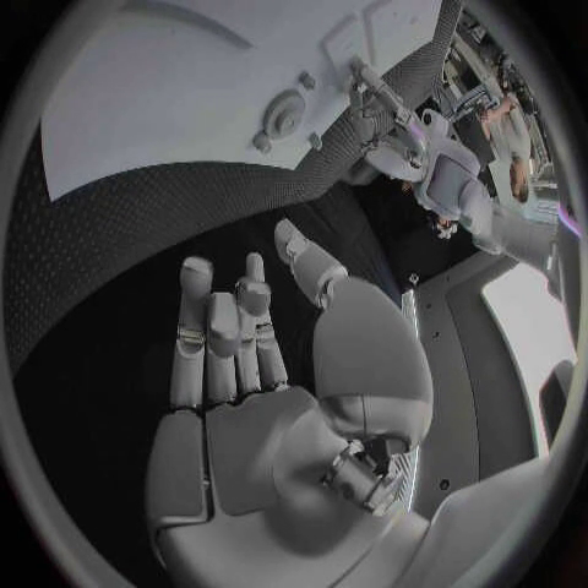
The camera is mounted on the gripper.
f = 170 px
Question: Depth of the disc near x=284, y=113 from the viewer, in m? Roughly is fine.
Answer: The camera is 0.15 meters from the disc near x=284, y=113.

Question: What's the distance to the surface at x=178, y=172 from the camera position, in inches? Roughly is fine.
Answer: Around 5 inches.

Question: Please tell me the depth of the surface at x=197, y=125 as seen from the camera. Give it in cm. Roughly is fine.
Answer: That's 11 centimeters.

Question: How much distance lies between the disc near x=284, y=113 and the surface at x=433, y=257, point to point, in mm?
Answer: Looks like 4249 millimeters.

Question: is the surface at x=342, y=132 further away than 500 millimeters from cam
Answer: no

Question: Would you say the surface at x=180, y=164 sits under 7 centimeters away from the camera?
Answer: no

